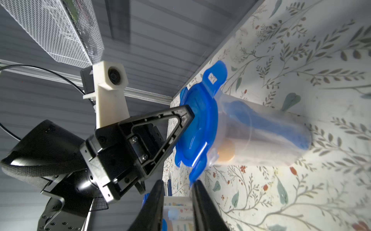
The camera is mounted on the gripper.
### The blue toothbrush at (x=271, y=128) — how much sideways and how much up or down to line up?
right by 9.8 cm, up by 1.3 cm

### Must the jaws be moved left so they line up with the tan bottle cap at (x=226, y=151)?
no

### In the wrist camera's image, what's the vertical gap between the tan bottle cap at (x=226, y=151) and the gripper's pointing direction?
up by 0.4 cm

### How far ahead of your fingertips is the blue toothbrush at (x=271, y=128), counting only the way the gripper faces?
around 5.7 cm

### How much more must the gripper move forward for its fingers to be level with the tan bottle cap at (x=226, y=151)?
around 3.2 cm

